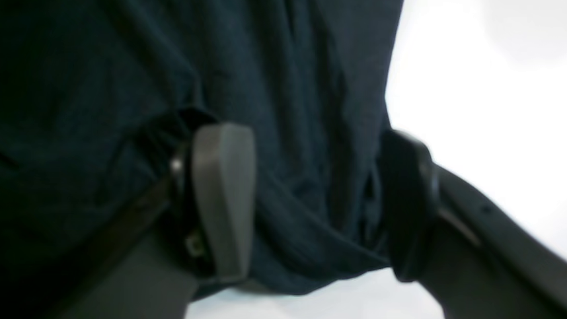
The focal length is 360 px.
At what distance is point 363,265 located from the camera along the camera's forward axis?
16.3 cm

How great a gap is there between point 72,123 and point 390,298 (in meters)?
0.184

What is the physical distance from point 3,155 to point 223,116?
0.100 metres

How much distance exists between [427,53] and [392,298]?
14.3 cm

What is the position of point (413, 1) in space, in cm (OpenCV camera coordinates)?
(7.8, -9.4, 21.5)

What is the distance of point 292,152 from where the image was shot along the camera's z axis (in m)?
0.186

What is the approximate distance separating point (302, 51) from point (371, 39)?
0.039m

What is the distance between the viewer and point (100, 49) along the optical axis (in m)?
0.189

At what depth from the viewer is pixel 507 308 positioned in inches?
2.31

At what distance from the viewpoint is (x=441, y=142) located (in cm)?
20.4

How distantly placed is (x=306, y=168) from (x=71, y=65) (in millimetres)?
124

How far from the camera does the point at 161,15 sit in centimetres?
19.4

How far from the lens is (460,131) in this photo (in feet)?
0.678

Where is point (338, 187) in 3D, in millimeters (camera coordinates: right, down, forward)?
(29, 15, 185)

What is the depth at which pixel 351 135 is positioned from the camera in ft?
0.614

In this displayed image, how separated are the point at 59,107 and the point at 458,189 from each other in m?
0.181

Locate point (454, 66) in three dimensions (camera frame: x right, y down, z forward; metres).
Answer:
(0.103, -0.056, 0.212)

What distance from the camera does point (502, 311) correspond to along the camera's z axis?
0.060 m
